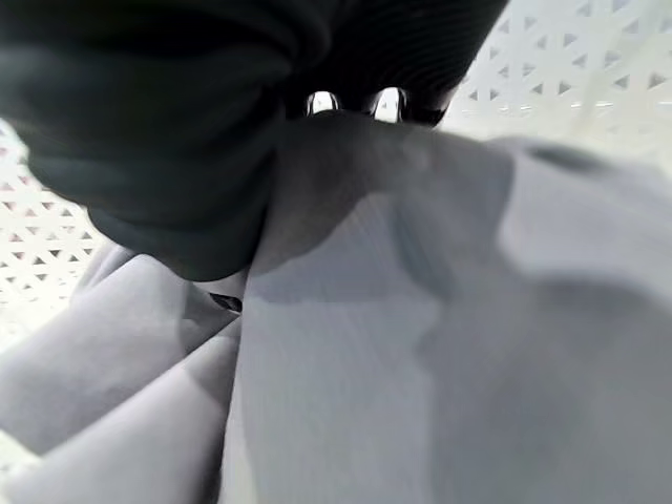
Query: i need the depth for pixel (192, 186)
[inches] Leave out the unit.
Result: 2.6
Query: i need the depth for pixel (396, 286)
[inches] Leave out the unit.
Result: 3.3
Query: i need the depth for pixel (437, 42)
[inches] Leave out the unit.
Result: 3.0
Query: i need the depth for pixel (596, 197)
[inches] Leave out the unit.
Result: 4.2
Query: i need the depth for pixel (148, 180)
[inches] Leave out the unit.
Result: 3.0
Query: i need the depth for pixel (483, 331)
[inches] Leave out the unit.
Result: 3.8
